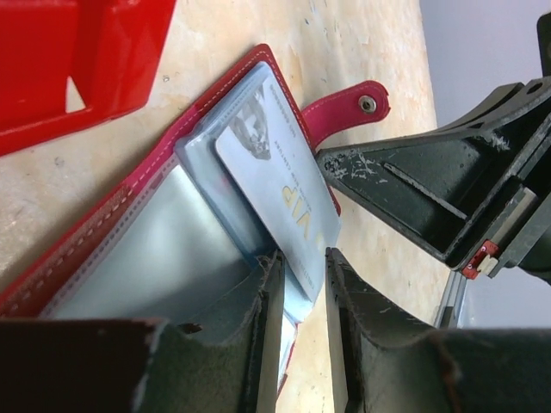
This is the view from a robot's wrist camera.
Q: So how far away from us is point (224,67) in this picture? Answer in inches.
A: 5.9 inches.
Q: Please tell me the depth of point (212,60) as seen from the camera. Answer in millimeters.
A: About 143 millimeters.
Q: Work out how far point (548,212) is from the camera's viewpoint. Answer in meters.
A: Its depth is about 0.157 meters.
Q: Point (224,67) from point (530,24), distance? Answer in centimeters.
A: I get 57.7 centimeters.
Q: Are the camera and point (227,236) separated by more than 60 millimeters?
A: Yep.
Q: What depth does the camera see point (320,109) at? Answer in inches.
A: I'd estimate 7.2 inches.
